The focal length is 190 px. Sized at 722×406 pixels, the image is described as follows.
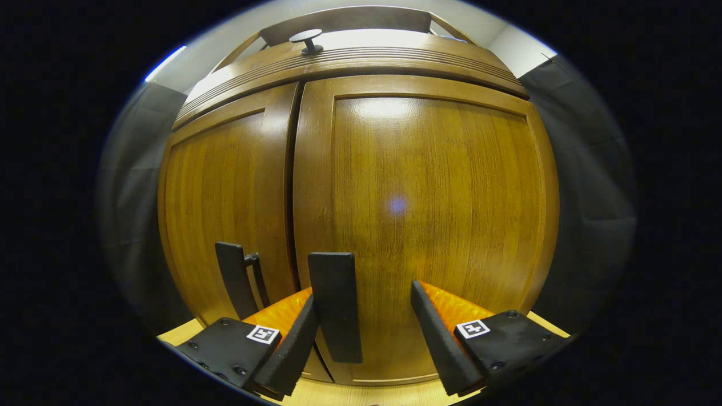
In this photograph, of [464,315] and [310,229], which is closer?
[464,315]

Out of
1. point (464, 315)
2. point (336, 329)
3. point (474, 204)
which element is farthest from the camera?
point (474, 204)

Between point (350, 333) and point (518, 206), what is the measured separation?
191 millimetres

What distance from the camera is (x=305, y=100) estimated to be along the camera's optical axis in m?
0.14

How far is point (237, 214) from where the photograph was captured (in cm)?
15.0

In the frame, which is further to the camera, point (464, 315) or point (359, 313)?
point (359, 313)

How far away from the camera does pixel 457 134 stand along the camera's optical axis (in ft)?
0.43

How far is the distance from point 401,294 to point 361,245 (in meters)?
0.06

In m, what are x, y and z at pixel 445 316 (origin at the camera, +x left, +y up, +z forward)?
(-0.050, -0.075, 0.079)

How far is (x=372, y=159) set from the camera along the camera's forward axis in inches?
5.43

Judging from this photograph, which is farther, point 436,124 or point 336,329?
point 436,124

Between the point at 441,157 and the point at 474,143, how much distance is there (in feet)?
0.13

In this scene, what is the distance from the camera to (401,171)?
135 millimetres

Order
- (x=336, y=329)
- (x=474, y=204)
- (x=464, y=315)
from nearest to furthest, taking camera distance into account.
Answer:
1. (x=464, y=315)
2. (x=336, y=329)
3. (x=474, y=204)

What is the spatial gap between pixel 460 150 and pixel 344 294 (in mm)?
155

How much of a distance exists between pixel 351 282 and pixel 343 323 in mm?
42

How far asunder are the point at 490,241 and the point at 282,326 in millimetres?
171

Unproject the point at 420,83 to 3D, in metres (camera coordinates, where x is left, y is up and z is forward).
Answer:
(-0.056, 0.131, 0.133)

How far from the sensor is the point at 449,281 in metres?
0.13

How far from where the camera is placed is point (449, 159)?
5.17 inches

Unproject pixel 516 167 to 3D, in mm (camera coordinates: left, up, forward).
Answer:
(-148, 40, 123)

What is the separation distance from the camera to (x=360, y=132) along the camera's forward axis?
0.457 feet

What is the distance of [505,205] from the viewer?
0.409 feet
